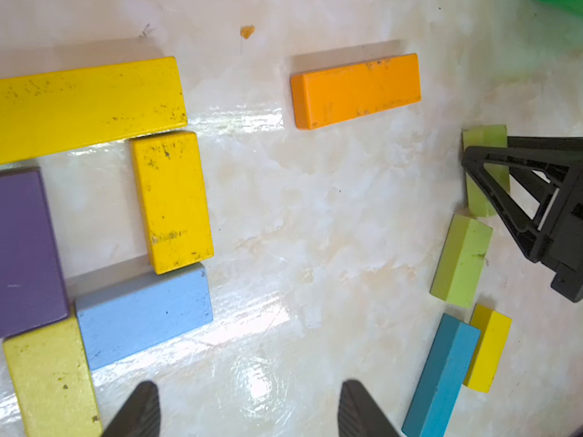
Operator: I need to point straight at the long yellow block at pixel column 61, row 112. How much left/right, how much up/down?
Robot: Shift 7.7 cm left and 3.9 cm up.
Operator: Robot, how far are your fingertips from the light green block at pixel column 479, row 198?
Robot: 25.6 cm in a straight line.
Operator: So how far away from us is the long yellow block at pixel column 61, row 112 in this picture?
Robot: Estimated at 15.7 cm.
